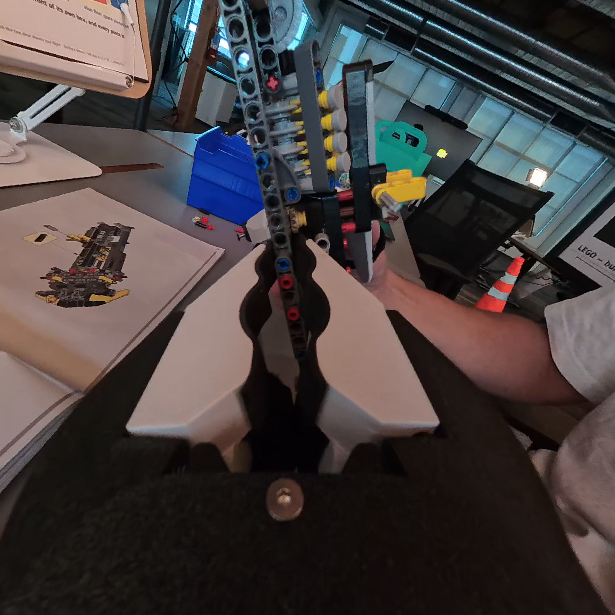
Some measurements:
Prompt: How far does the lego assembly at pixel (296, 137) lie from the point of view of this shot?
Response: 12.1 cm.

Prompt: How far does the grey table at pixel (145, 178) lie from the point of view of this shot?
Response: 48.3 cm.

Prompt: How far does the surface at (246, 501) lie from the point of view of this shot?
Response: 5.2 cm.

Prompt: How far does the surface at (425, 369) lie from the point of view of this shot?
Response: 8.1 cm.

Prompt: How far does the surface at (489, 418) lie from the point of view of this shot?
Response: 7.1 cm.

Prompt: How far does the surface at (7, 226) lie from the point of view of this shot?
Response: 26.4 cm.

